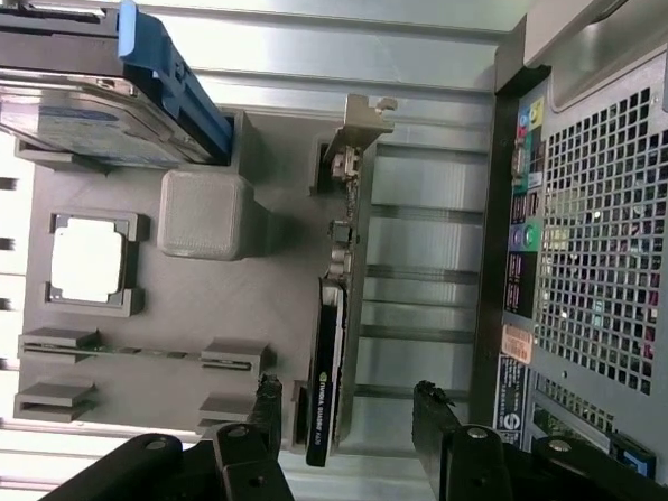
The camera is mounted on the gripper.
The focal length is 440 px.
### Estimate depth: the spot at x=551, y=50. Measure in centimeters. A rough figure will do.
around 22 cm

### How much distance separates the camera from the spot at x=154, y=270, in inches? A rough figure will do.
around 11 in

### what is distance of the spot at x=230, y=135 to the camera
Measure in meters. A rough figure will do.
around 0.25 m

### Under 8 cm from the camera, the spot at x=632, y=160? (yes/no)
no

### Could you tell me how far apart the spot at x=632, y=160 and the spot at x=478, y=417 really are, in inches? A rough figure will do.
around 7 in

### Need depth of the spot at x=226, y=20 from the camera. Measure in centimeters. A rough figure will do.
around 29 cm

